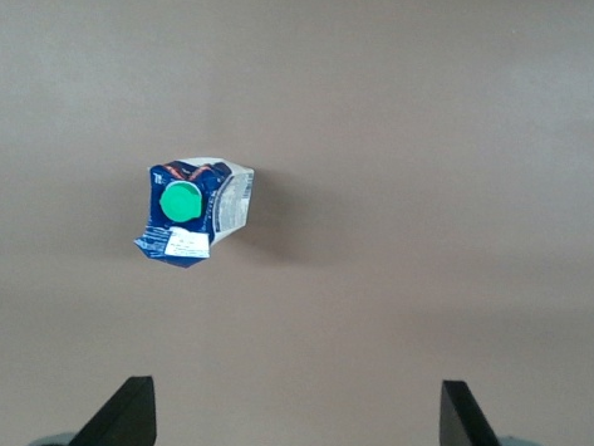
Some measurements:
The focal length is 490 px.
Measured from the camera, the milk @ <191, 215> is 40.6 cm away.
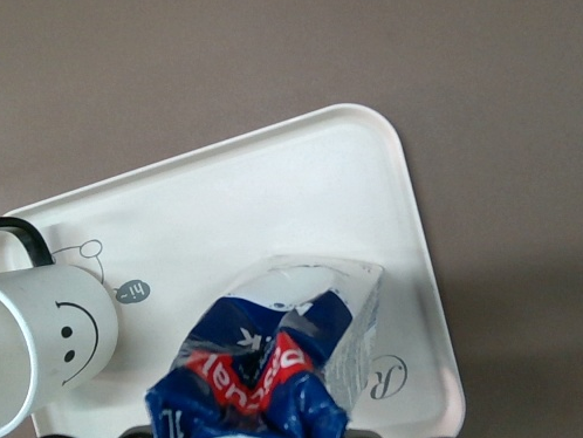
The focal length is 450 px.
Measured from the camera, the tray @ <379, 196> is 27.8 cm away.
